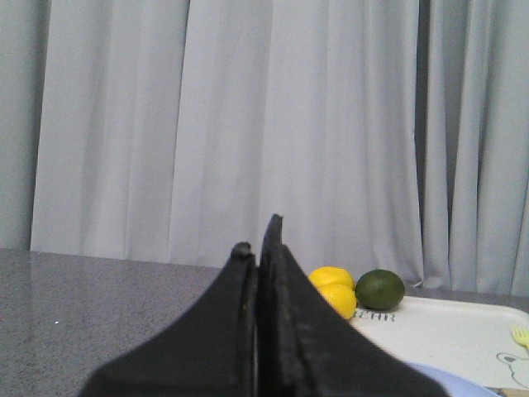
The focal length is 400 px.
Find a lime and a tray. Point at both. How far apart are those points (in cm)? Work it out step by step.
Lime: at (381, 289), depth ≈ 66.7 cm
Tray: at (461, 338), depth ≈ 61.2 cm
Difference across the image ≈ 11.9 cm
Depth difference = 66.7 - 61.2 = 5.5 cm
Distance = √(difference across the image² + depth difference²) = √(11.9² + 5.5²) = 13.1 cm
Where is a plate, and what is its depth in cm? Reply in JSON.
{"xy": [452, 380], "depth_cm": 45.2}
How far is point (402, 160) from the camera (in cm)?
79.5
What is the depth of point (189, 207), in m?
0.825
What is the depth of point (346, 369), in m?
0.061
